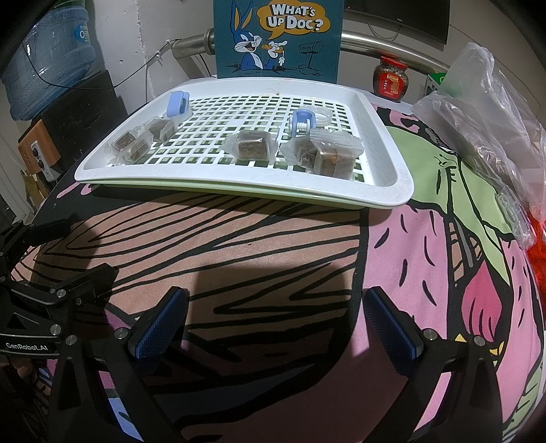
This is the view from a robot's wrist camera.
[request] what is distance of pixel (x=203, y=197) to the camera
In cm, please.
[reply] 16.1cm
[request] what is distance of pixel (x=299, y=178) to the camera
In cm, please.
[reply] 11.7cm
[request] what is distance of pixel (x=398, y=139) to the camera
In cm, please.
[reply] 22.8cm
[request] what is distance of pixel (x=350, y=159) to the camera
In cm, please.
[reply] 13.0cm
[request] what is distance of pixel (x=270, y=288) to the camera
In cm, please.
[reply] 11.8cm
